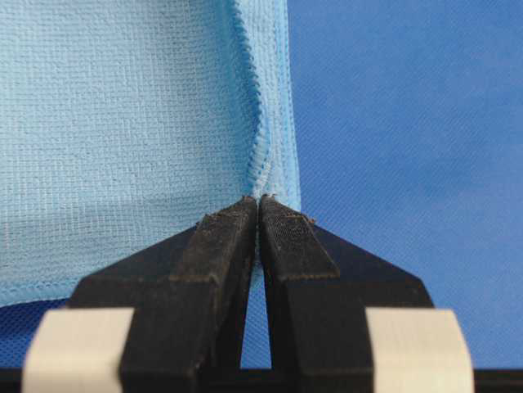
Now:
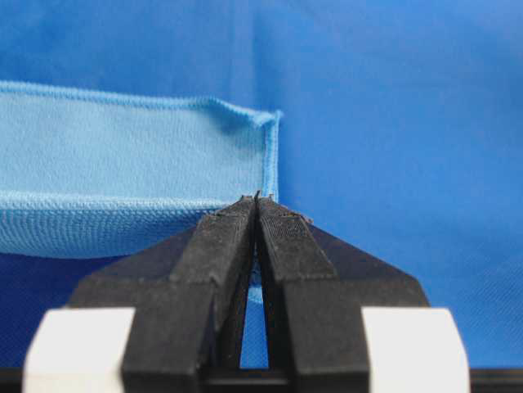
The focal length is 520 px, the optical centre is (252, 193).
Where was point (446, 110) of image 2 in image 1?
out of view
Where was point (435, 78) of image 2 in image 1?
out of view
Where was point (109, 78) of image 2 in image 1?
out of view
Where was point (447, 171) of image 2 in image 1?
out of view
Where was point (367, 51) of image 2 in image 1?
out of view
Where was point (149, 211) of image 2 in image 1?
moved
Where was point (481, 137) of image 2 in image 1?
out of view
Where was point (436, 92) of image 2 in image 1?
out of view
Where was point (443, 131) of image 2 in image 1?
out of view
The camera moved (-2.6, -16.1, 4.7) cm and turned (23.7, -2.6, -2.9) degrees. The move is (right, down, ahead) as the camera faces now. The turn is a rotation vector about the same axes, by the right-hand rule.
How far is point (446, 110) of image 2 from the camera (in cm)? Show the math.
Same point in image 1: out of view, so can't triangulate
Estimated depth ≈ 28.7 cm
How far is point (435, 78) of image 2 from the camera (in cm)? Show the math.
Same point in image 1: out of view, so can't triangulate
Estimated depth ≈ 29.7 cm
